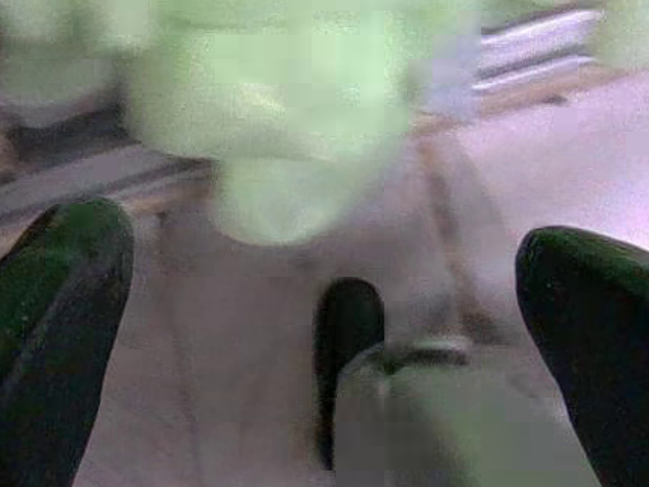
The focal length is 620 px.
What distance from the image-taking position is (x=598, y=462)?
8.6 centimetres

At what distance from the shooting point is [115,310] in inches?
3.65

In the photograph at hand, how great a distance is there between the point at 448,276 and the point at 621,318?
57.2 centimetres

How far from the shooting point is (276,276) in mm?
643

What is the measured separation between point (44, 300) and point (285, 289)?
0.58 meters

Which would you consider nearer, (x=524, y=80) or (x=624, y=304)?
(x=624, y=304)

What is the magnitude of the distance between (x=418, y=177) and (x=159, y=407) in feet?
1.18

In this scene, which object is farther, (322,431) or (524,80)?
(322,431)

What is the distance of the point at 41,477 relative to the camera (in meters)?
0.07

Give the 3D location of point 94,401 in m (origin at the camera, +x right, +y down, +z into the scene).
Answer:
(-0.032, 0.022, 0.085)

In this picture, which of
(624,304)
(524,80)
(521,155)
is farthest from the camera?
(521,155)

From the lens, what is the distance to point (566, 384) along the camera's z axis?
93 mm

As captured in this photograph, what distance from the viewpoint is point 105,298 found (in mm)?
85

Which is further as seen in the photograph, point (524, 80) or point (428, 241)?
point (428, 241)

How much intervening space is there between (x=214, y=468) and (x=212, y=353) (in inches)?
4.65

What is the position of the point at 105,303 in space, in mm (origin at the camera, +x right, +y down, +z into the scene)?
(-31, 8, 85)

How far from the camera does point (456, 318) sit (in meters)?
0.64

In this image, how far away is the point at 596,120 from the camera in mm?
636

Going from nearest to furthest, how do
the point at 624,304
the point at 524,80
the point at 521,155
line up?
the point at 624,304, the point at 524,80, the point at 521,155

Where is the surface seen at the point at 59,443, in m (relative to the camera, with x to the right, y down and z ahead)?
(-0.032, 0.024, 0.073)

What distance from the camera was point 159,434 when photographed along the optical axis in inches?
25.63

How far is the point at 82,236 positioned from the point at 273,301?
56.5 centimetres

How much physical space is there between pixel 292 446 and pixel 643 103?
50.3 centimetres
